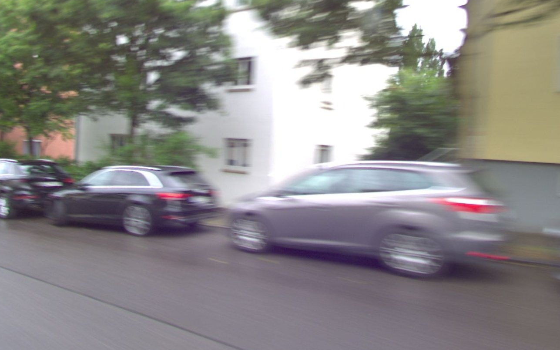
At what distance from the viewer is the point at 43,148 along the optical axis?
2703 centimetres

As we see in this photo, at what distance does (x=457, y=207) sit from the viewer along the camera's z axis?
5.33m

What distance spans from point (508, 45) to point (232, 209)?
24.8 ft

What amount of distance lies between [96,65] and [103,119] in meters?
6.31

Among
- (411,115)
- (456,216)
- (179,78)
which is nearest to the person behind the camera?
(456,216)

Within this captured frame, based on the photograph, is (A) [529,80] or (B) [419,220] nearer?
(B) [419,220]

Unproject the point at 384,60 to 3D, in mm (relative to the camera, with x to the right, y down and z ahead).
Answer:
(2628, -2809, 10864)

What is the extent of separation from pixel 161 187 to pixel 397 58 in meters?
6.38

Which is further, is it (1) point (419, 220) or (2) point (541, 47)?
(2) point (541, 47)

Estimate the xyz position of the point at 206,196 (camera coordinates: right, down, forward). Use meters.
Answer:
(-1.55, 0.45, 9.15)

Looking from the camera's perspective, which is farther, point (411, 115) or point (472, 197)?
point (411, 115)

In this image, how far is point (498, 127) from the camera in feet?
33.7

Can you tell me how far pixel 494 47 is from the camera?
10.3 meters

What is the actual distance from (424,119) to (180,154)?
332 inches

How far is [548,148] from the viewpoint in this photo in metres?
9.67

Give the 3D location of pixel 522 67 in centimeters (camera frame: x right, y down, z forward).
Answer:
(551, -239, 994)

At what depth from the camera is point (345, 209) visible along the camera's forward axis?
6102 mm

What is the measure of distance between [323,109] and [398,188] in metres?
11.7

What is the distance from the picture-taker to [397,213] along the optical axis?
5.66 metres

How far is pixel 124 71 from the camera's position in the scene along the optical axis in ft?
41.9

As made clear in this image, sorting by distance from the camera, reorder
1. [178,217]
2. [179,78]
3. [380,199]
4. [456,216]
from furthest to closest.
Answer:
[179,78]
[178,217]
[380,199]
[456,216]

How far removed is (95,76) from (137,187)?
6330mm

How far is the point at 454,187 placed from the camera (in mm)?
5439
